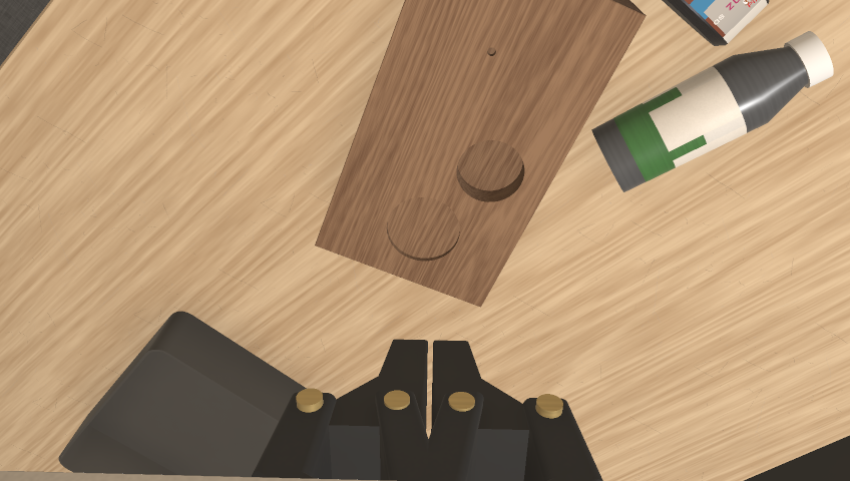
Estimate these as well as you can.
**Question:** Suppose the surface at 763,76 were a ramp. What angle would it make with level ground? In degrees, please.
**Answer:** around 40 deg

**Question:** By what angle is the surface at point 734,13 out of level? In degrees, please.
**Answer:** around 30 deg

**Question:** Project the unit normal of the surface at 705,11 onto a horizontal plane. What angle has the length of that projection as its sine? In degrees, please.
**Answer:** around 10 deg

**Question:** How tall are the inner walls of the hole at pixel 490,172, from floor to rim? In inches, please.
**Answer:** around 0.6 inches

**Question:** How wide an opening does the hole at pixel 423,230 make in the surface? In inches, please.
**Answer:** around 1.8 inches

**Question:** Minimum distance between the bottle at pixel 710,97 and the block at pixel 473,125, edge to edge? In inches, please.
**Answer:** around 0.9 inches

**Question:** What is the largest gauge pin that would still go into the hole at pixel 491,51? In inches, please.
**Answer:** around 0.2 inches

